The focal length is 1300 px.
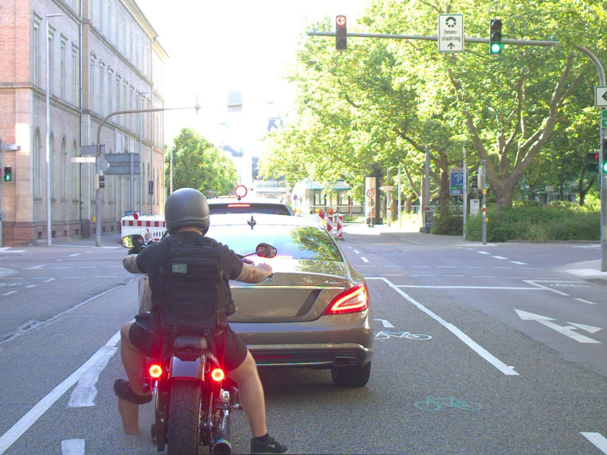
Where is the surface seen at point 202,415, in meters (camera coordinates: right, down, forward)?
(-0.52, 0.97, 6.75)

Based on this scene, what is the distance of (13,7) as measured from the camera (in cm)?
4811

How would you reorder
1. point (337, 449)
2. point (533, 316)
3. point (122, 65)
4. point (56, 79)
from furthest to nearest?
point (122, 65)
point (56, 79)
point (533, 316)
point (337, 449)

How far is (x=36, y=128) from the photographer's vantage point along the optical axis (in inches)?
1896

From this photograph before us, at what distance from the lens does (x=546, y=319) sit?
706 inches

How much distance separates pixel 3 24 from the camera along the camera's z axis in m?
48.3

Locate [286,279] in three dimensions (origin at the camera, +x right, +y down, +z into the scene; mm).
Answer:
(-129, 387, 9687)

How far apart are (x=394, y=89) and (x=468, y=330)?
178ft

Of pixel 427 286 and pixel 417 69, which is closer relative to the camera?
pixel 427 286

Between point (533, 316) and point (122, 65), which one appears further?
point (122, 65)

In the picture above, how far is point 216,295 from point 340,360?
2.73m

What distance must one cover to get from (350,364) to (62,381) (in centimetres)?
306

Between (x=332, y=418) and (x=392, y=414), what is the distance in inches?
19.2

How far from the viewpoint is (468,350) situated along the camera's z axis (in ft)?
45.2

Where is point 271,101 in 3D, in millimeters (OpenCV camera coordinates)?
(-1278, -4979, 51717)

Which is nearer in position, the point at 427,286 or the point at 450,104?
the point at 427,286

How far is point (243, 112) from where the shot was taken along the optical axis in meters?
51.9

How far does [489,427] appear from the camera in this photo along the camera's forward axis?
9.19 meters

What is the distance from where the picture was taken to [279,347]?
9.57 meters

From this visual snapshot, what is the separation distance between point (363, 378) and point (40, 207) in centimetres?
3911

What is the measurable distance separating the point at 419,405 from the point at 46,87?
40.5 metres

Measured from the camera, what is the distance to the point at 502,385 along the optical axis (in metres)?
11.2

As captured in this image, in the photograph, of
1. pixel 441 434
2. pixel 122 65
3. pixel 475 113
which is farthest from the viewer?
pixel 122 65
